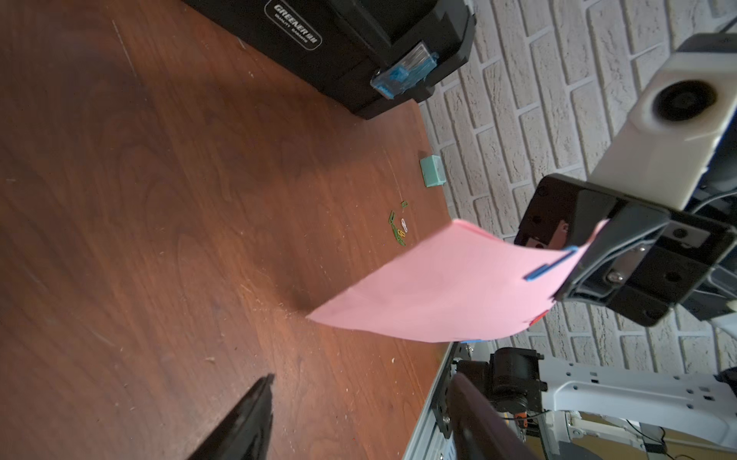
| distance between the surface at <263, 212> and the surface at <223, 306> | 8.5cm. |
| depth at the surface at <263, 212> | 24.6cm. |
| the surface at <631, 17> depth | 45.7cm. |
